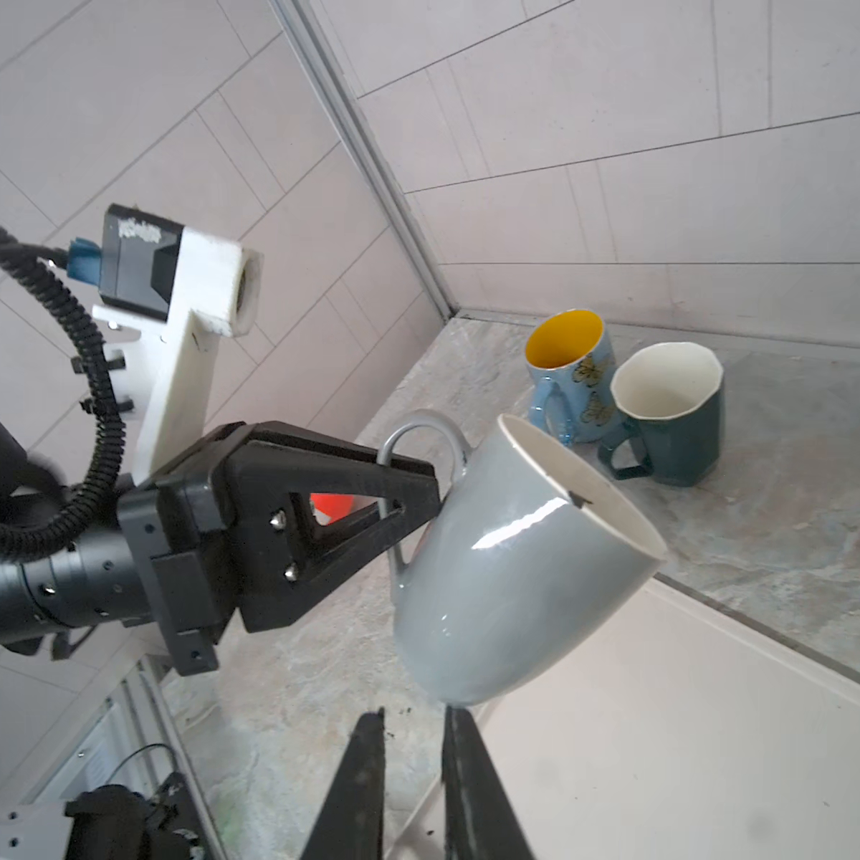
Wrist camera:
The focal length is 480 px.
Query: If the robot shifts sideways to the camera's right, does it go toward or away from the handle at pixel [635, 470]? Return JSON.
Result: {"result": "toward"}
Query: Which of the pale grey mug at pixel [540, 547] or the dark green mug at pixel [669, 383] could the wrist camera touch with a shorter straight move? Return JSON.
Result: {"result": "the pale grey mug"}
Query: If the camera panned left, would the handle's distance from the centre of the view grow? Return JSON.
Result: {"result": "yes"}
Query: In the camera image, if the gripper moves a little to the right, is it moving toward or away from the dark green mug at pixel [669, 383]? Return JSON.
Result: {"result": "toward"}
